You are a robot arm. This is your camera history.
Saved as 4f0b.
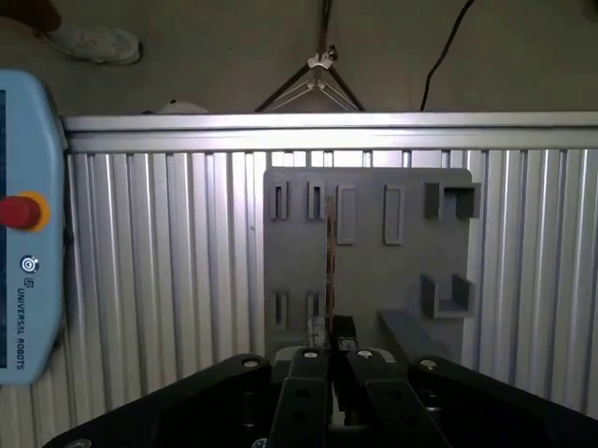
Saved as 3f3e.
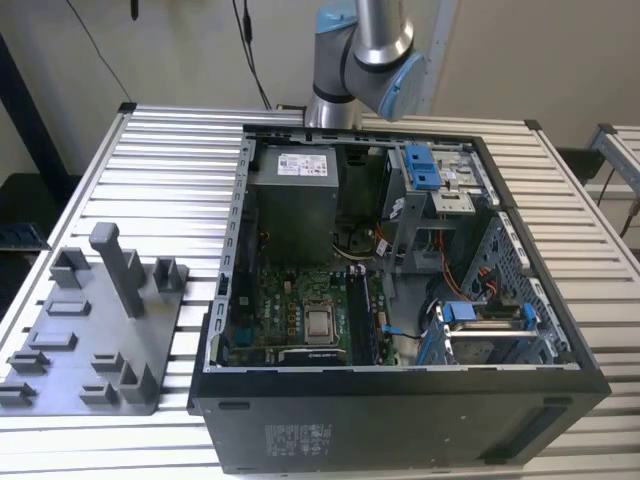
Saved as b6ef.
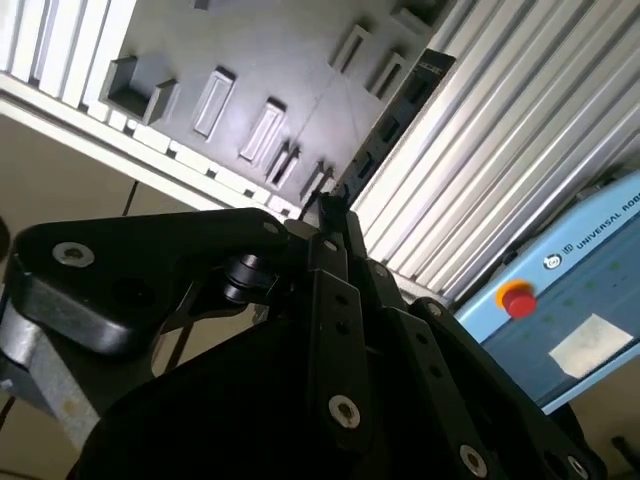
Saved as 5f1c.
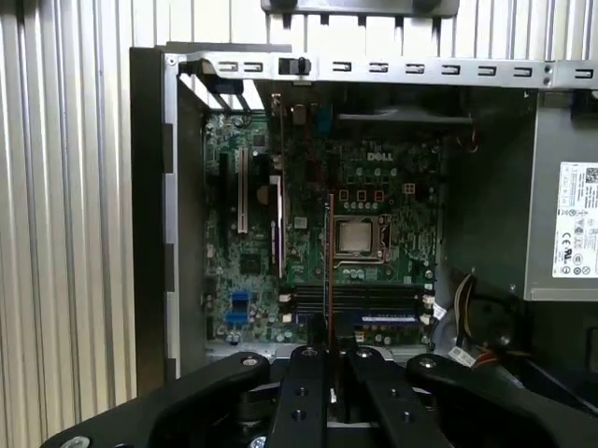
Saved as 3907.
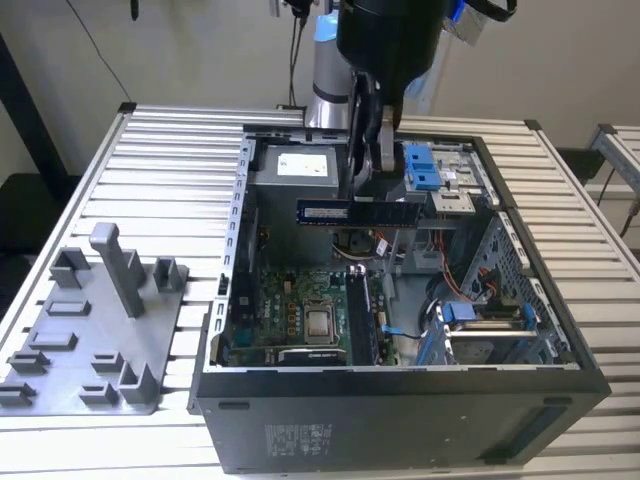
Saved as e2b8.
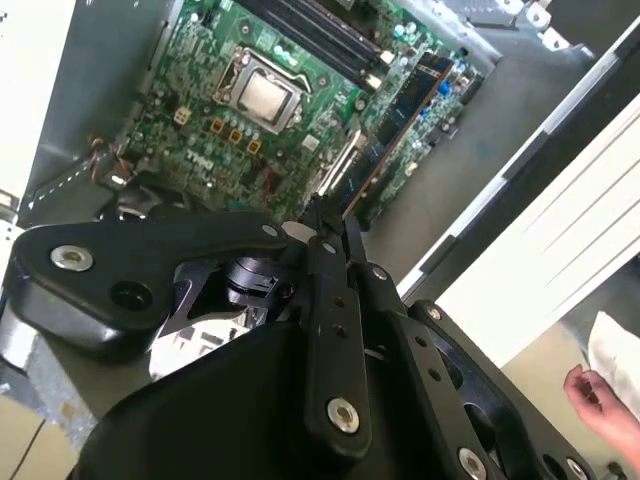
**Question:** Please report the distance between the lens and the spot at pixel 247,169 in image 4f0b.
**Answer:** The spot at pixel 247,169 in image 4f0b sits about 0.372 metres away.

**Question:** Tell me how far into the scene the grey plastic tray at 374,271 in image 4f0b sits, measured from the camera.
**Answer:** The camera is 0.374 metres from the grey plastic tray at 374,271 in image 4f0b.

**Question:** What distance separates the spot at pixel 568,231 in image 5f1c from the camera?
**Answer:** Roughly 0.248 metres from the viewpoint.

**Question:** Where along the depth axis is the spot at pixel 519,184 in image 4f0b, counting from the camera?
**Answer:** Somewhere near 0.373 metres.

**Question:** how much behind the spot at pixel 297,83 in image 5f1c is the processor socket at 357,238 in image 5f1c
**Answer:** Roughly 0.152 metres.

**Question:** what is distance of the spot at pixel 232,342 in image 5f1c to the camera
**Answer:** About 0.402 metres from the camera.

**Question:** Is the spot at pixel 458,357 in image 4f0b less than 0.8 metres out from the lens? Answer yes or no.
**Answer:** Yes

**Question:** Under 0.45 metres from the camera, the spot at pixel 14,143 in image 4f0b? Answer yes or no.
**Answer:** Yes

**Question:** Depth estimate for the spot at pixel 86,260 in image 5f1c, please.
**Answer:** Maybe 0.403 metres.

